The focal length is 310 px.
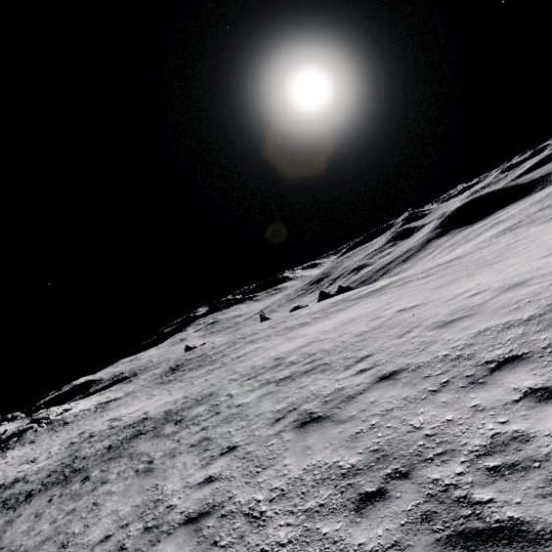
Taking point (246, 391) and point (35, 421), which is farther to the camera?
point (35, 421)

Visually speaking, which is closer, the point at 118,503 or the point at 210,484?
the point at 210,484

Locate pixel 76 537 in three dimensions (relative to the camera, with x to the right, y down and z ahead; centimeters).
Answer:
(-449, 590, 696)

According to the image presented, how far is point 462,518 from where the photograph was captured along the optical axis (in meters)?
2.78

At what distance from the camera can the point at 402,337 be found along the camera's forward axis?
8.58 m

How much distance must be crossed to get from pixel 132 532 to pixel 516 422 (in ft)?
21.7

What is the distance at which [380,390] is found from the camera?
19.8 feet

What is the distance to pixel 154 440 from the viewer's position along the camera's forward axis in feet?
39.5

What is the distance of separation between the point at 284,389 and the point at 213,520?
5.11m

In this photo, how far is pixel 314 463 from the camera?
4.87 m

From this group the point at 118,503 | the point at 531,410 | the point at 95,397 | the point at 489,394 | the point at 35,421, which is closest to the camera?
the point at 531,410

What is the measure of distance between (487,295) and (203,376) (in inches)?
755

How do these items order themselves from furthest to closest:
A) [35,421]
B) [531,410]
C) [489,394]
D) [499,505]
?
[35,421]
[489,394]
[531,410]
[499,505]

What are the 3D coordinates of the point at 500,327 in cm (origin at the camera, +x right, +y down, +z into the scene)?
(406, 95, 581)

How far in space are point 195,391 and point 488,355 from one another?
16.5 m

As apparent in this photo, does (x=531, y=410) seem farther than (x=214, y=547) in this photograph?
No

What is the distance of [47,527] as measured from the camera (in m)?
8.60

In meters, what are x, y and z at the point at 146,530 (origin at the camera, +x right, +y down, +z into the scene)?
(-2.36, 4.60, 5.63)

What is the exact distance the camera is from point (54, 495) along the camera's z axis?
37.6 feet

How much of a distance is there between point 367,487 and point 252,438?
403cm

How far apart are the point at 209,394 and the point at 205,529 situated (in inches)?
438

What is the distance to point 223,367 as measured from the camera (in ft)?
72.2

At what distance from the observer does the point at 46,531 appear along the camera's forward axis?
8273mm
